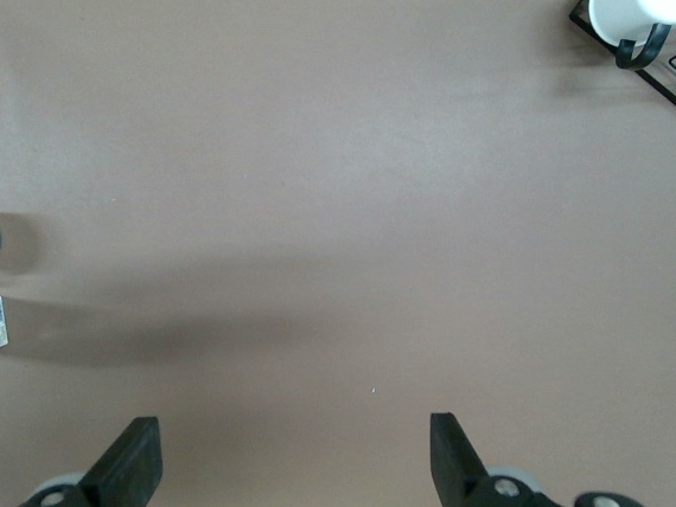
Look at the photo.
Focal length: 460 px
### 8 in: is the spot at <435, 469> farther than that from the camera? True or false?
false

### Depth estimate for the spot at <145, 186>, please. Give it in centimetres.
Approximately 60.7 cm.

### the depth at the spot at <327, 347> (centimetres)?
The camera is 63.8 cm from the spot at <327, 347>.

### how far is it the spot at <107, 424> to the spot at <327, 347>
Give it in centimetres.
My estimate is 34.5 cm.

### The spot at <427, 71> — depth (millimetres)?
Depth: 583 mm.

